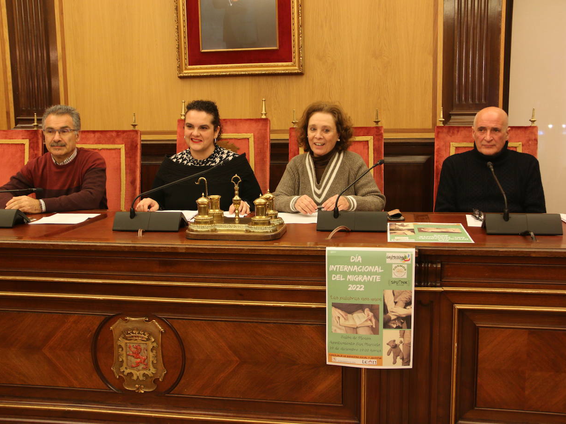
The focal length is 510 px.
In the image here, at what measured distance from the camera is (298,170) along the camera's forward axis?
250 cm

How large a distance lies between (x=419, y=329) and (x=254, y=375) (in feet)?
1.63

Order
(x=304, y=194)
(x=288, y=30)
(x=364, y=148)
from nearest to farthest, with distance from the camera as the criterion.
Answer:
(x=304, y=194) → (x=364, y=148) → (x=288, y=30)

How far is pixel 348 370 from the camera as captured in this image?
148 cm

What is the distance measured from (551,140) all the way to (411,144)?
1134 mm

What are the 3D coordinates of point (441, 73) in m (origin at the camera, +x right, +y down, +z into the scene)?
(1.06, -0.93, 3.47)

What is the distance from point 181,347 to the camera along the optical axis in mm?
1547

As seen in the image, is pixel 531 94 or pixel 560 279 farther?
pixel 531 94

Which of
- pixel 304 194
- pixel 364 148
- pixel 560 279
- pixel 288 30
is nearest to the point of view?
pixel 560 279

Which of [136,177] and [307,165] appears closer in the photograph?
[307,165]

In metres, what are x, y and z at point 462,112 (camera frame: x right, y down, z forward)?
(1.17, -0.65, 3.36)

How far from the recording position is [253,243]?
1492mm

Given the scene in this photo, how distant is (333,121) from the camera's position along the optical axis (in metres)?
2.43

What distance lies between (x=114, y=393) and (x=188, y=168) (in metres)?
1.20

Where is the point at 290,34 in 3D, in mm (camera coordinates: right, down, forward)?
(51, -1227, 3563)

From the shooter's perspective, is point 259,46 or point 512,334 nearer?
point 512,334

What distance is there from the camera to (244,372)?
1.52 m

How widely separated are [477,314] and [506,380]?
195 mm

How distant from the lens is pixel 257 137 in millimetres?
2976

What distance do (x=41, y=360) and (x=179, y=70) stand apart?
2.58m

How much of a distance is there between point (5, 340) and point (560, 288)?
166cm

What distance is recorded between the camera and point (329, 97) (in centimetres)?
364

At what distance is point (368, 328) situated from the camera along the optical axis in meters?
1.45
